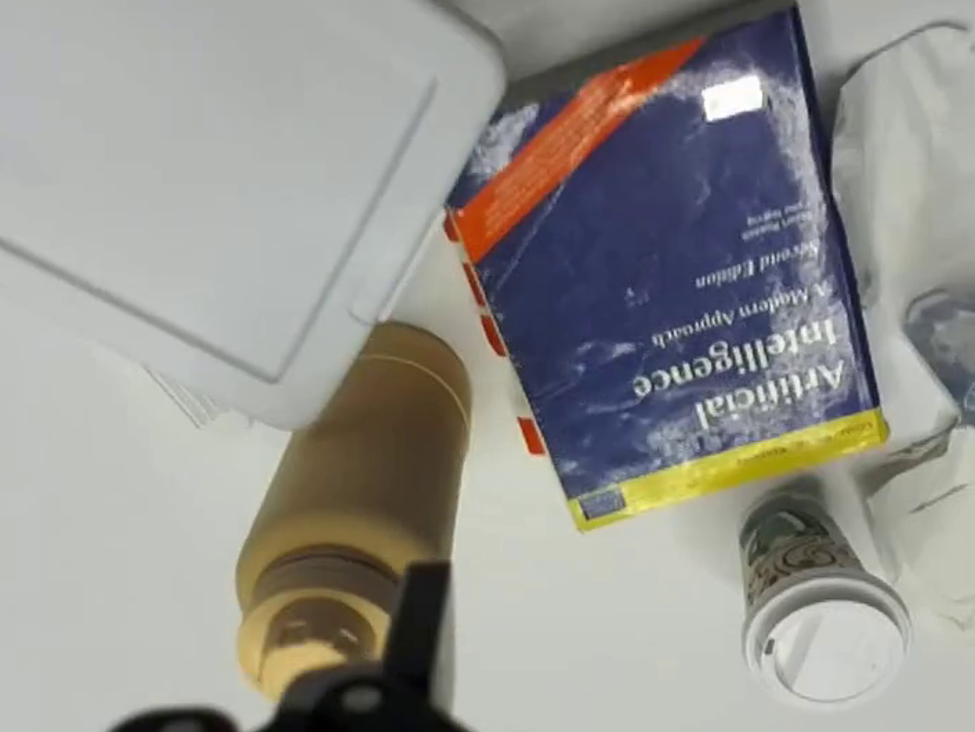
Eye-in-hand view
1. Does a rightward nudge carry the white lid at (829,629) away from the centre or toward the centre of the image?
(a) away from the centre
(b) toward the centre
(a)
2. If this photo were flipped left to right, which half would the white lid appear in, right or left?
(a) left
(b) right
(a)
